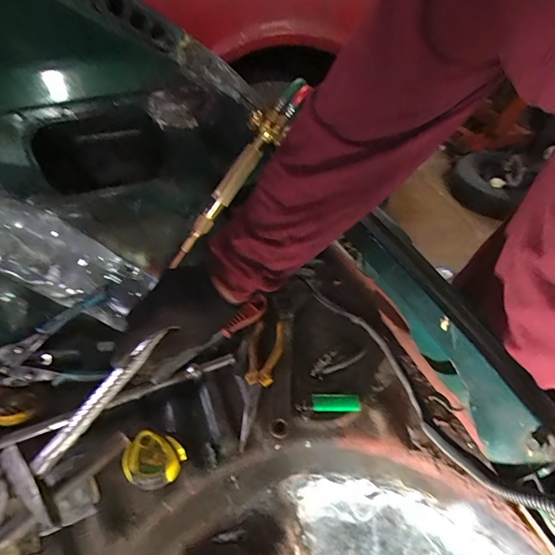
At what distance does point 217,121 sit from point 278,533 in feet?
2.100

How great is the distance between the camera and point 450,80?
32.0 centimetres

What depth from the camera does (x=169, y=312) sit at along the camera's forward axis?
458 millimetres

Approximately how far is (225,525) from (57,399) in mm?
303

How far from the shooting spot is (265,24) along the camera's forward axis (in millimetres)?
1333

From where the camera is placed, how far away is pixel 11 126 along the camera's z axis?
1.886ft

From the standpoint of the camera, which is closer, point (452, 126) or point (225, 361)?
point (452, 126)

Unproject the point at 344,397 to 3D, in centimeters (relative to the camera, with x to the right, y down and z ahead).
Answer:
(9.7, 17.2, 57.2)

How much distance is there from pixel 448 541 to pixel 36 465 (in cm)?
54.6

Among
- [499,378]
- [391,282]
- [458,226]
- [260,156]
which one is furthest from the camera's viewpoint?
[458,226]

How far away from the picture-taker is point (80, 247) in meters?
0.621

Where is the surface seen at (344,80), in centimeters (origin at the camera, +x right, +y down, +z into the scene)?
(6.0, -17.6, 35.5)

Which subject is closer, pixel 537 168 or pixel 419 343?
pixel 419 343

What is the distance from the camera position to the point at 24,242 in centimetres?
57.2

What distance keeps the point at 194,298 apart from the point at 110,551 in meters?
0.304

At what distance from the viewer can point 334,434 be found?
1.810ft

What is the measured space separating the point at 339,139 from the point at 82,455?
1.613 feet

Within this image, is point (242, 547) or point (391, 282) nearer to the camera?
point (391, 282)

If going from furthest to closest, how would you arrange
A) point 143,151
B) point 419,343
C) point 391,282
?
point 143,151, point 419,343, point 391,282

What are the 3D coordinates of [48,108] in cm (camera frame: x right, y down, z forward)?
(-31.3, -23.2, 54.4)

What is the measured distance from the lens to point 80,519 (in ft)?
1.540

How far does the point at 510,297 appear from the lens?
352 mm

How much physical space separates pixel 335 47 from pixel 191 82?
1.122 meters
